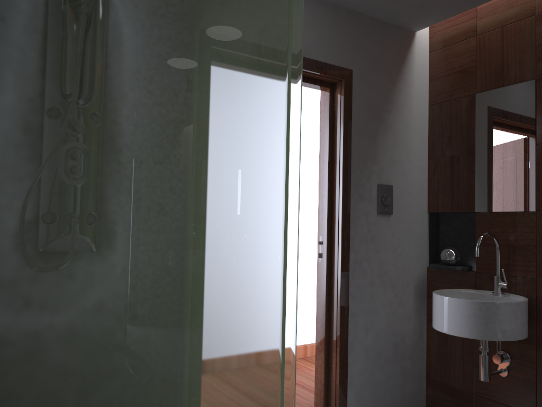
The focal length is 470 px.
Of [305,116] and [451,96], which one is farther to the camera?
[305,116]

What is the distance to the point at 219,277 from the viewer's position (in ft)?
3.91

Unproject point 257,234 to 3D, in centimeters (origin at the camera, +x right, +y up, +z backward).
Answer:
(-4, -8, -125)

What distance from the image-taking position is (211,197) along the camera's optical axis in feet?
3.88

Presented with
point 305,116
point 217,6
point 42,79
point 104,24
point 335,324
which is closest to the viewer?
point 42,79

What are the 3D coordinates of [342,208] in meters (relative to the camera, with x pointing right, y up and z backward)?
(0.36, -0.03, -2.40)

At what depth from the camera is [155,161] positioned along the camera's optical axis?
1108 mm

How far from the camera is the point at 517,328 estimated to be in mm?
2045

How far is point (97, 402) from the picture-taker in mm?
1024

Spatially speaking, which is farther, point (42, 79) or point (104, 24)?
point (104, 24)

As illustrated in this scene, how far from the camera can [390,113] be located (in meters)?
2.61

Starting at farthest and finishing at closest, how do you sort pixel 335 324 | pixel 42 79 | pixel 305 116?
1. pixel 305 116
2. pixel 335 324
3. pixel 42 79

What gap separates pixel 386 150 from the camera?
259cm

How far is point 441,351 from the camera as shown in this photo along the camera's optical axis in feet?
8.66

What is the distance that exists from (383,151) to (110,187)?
1.83m

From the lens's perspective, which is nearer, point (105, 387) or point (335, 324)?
point (105, 387)

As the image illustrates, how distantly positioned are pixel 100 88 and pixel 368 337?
6.38 feet

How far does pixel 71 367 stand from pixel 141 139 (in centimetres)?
52

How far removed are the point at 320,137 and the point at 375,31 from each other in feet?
2.16

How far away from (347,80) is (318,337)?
1349 millimetres

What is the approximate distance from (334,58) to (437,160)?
87cm

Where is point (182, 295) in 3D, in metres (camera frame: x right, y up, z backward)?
(-0.21, -0.22, -1.14)

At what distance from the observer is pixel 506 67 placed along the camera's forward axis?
94.2 inches
